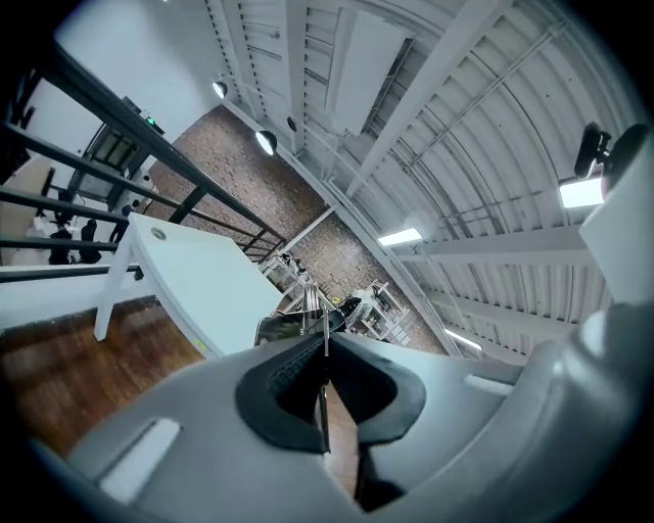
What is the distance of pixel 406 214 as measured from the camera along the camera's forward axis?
273.8cm

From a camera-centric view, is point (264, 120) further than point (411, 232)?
Yes

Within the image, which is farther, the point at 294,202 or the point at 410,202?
the point at 294,202

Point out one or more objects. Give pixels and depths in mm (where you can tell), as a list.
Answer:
- table (203, 286): 470 mm
- clip (297, 328)

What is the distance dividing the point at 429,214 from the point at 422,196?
334 millimetres

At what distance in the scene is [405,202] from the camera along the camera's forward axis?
252.9 centimetres

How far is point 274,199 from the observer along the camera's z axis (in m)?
3.717

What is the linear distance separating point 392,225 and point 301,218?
7.289 feet

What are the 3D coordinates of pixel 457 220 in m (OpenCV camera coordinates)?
(1.899, -0.560, 1.833)

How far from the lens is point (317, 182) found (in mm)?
3703

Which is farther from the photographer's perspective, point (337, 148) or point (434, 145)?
point (337, 148)

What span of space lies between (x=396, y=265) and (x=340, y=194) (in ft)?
7.434

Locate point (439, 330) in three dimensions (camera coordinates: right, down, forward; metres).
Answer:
(3.708, 2.387, 4.156)

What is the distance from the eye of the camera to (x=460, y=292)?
9.402 ft

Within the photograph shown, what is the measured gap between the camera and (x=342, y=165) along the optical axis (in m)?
3.119

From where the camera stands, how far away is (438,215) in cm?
207.8

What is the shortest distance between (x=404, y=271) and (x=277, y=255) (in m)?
3.085

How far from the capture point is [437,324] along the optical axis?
4012 mm
